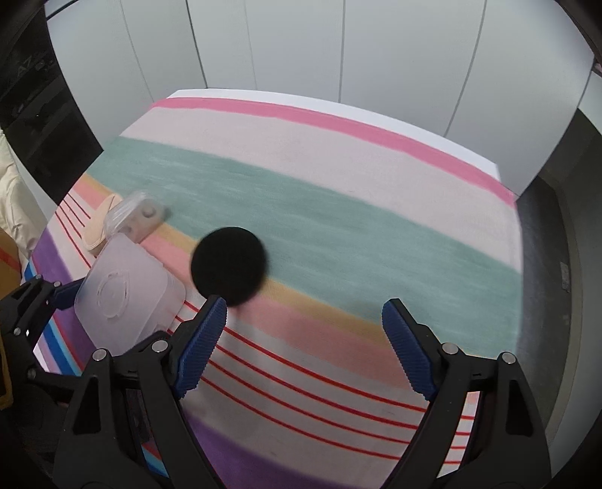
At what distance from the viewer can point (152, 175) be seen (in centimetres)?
20.6

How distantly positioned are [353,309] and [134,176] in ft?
0.859

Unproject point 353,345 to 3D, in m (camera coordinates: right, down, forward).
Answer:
(0.030, 0.064, 0.124)

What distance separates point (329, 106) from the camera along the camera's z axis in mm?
253

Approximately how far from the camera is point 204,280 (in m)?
0.138

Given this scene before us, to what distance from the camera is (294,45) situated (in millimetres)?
726

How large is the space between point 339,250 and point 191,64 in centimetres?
146.8

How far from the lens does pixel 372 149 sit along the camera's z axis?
8.26 inches

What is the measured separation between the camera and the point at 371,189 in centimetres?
18.4

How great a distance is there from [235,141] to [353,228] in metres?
0.154

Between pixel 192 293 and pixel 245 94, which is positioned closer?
pixel 192 293

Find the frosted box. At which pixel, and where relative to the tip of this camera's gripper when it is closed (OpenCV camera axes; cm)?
[124,293], offset (-11.7, 0.1, -1.4)

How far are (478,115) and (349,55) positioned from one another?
532 millimetres

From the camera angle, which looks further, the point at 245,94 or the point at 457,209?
the point at 245,94

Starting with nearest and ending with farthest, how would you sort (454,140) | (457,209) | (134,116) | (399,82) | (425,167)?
(457,209), (425,167), (399,82), (454,140), (134,116)

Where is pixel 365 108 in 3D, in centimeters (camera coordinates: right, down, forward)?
(26.6, -54.1, 83.8)

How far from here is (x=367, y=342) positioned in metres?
0.125

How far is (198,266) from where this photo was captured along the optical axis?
14.3 centimetres

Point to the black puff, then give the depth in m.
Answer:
(228, 265), 0.141 m
